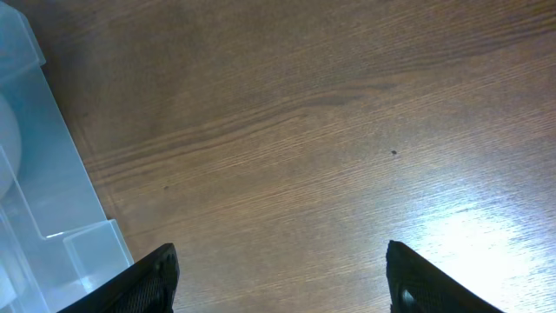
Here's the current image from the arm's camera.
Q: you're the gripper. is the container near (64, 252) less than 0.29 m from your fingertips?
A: no
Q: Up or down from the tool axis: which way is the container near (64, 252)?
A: down
